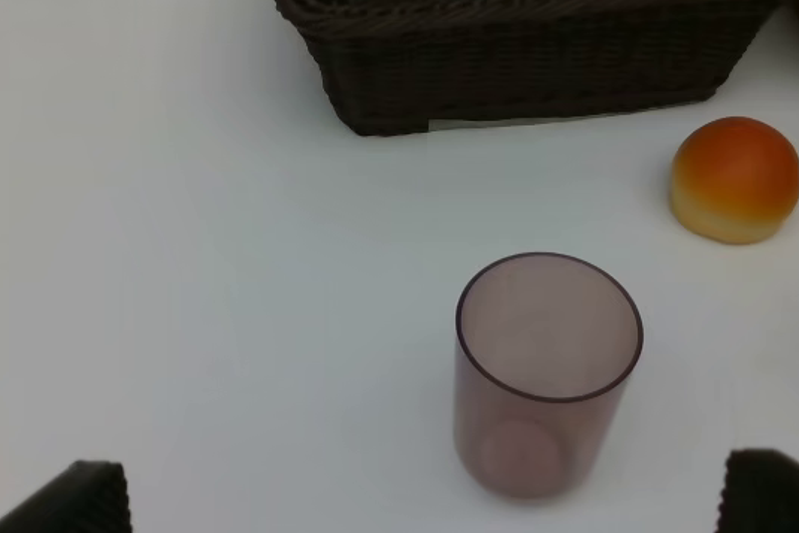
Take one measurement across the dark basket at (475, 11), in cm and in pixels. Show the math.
True size ≈ 25.2 cm
Edges: (285, 17), (766, 17)
Apparent size = 766 − 285 = 481 px
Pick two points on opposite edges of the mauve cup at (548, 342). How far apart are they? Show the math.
True size ≈ 10.1 cm
Edges: (545, 495), (551, 253)
Apparent size = √((551 − 545)² + (495 − 253)²) = 242 px
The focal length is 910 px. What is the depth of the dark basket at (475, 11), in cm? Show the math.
Distance = focal length × true size / apparent size = 910 × 25.2 / 481 = 47.7 cm
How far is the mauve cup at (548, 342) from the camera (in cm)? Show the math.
Distance = focal length × true size / apparent size = 910 × 10.1 / 242 = 38.0 cm
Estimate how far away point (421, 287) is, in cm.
46.6
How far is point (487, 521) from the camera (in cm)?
38.5
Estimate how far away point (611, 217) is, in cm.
49.8
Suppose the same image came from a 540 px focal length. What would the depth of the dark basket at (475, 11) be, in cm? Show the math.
Distance = focal length × true size / apparent size = 540 × 25.2 / 481 = 28.3 cm
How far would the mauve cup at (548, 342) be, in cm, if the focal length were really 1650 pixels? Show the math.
Distance = focal length × true size / apparent size = 1650 × 10.1 / 242 = 68.9 cm
